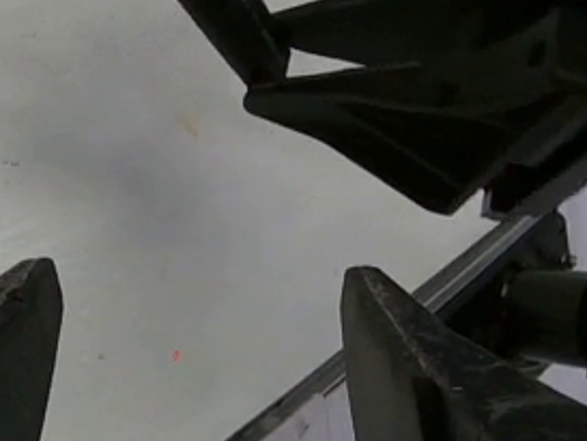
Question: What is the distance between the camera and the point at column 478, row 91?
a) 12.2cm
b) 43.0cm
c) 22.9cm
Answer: c

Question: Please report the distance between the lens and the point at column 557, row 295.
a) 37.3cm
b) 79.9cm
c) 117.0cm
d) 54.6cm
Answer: d

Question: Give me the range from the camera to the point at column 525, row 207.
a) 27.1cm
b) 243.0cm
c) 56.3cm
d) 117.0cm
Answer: a

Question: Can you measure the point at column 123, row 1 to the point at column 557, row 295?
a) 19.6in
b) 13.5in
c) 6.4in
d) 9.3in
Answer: b

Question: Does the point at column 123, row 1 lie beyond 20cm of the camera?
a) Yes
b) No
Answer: a

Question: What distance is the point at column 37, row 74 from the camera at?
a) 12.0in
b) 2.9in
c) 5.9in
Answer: a

